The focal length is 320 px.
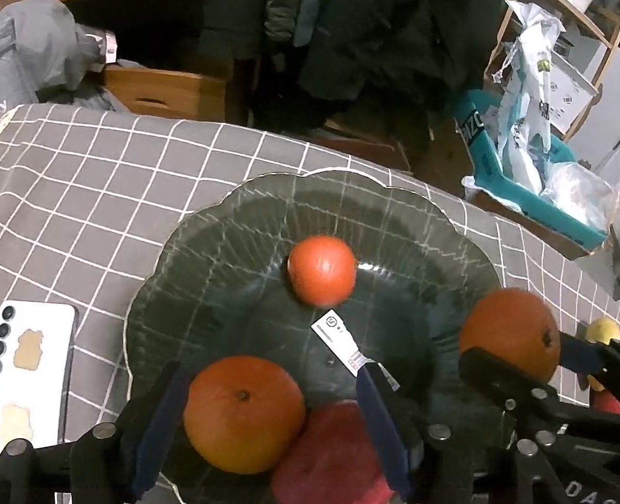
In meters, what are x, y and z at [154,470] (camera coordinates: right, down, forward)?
(-0.040, 0.057, 0.063)

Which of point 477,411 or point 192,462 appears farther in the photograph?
point 477,411

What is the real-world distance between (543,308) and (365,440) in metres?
0.110

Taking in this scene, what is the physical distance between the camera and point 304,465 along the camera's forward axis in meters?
0.119

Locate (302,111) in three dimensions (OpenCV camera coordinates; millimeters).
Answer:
(-11, -314, 677)

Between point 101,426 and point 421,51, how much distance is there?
60.7cm

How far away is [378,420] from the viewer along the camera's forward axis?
8.8 cm

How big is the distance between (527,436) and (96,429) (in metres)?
0.134

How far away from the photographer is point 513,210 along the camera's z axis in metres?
0.438

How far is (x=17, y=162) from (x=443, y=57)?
24.03 inches

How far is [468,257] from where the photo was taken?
22.7cm

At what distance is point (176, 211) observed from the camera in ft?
0.798

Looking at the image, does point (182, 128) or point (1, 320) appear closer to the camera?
point (1, 320)

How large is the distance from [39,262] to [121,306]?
8.9cm

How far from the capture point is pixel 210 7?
384 mm

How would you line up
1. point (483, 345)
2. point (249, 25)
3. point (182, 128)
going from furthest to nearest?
point (249, 25) > point (182, 128) > point (483, 345)

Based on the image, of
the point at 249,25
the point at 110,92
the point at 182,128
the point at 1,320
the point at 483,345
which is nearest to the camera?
the point at 483,345

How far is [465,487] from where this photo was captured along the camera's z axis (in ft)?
0.166

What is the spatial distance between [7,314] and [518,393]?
0.313 metres

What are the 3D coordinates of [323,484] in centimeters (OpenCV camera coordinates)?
(0.9, 9.9, 11.3)

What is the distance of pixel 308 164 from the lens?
0.277 metres

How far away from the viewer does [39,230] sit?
0.204 metres
